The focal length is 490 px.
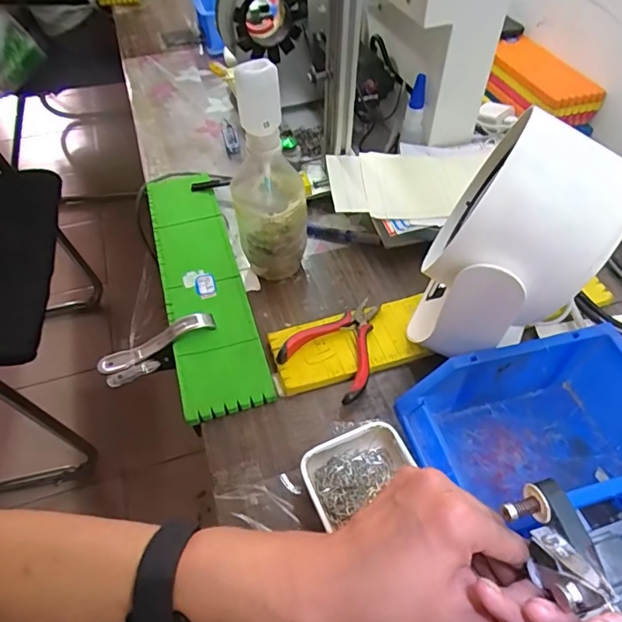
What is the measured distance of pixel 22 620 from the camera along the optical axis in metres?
0.276

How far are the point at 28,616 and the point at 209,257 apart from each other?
1.183 feet

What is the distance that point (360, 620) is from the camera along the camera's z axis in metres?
0.236

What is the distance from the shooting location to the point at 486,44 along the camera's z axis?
20.35 inches

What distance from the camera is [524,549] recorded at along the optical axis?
0.253 m

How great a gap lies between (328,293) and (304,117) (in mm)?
358

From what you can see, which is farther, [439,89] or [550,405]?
[439,89]

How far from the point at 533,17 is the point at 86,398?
135.0 cm

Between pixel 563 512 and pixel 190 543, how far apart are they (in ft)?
0.652

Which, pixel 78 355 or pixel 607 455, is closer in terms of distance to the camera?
pixel 607 455

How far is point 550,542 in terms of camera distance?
24.4 cm

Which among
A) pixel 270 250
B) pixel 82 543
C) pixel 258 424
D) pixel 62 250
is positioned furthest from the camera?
pixel 62 250

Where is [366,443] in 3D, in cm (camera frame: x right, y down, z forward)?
(4.5, 10.8, 39.7)

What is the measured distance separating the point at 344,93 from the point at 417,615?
46.5cm

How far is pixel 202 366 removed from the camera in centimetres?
45.9

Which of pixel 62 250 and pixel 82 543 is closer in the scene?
pixel 82 543

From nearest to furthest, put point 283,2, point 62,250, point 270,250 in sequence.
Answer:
point 270,250 < point 283,2 < point 62,250

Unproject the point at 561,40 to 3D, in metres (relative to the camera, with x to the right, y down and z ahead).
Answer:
(0.364, -0.394, 0.709)

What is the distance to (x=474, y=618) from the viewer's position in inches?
9.23

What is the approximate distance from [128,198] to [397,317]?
69.36 inches

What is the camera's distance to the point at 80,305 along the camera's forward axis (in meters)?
1.474

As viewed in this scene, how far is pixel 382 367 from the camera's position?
45.9 cm

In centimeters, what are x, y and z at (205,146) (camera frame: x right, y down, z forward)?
(-15.7, -24.6, 72.8)
